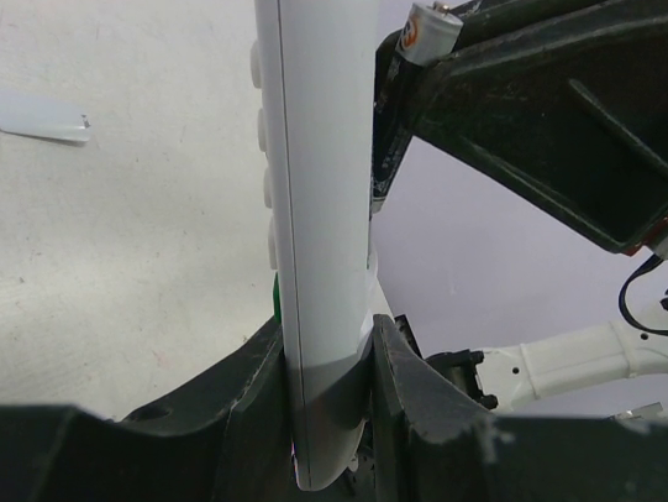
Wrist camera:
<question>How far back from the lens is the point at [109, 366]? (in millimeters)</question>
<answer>282mm.</answer>
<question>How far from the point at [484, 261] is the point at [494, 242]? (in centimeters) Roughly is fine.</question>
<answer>3cm.</answer>
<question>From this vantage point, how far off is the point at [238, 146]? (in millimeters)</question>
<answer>536mm.</answer>
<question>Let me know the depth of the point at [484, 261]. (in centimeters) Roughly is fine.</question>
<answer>78cm.</answer>
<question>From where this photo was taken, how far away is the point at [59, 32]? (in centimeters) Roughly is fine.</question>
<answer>35cm.</answer>
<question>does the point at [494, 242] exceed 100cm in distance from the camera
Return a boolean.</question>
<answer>False</answer>
